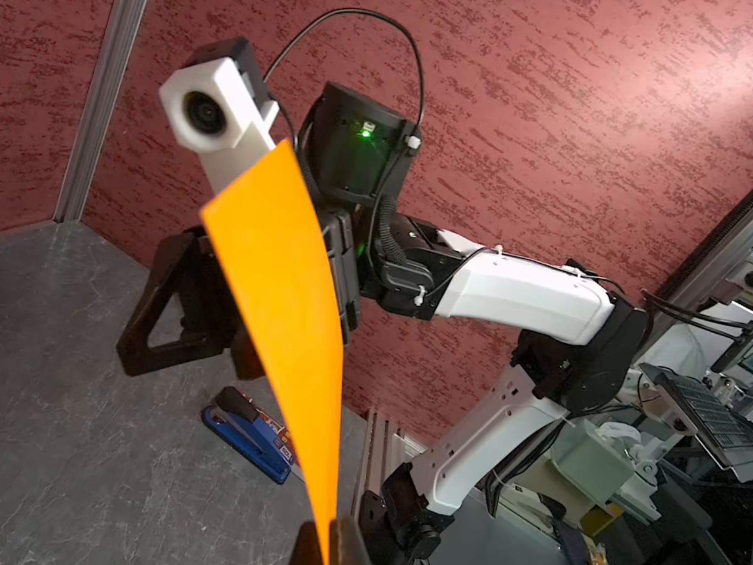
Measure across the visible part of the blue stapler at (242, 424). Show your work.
True size ~ 14.1 cm
Opposite edges: (214, 401), (290, 464)
Size in the image = sqrt((290 - 214)**2 + (464 - 401)**2) = 99 px
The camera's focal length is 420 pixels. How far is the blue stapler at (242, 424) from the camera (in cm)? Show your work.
Depth = focal length * true size / size in the image = 420 * 14.1 / 99 = 59.8 cm
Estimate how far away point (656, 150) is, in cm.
65.7
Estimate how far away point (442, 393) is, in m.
0.855
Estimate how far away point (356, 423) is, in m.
0.841
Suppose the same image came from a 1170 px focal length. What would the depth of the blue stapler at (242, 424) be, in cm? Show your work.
Depth = focal length * true size / size in the image = 1170 * 14.1 / 99 = 166.6 cm
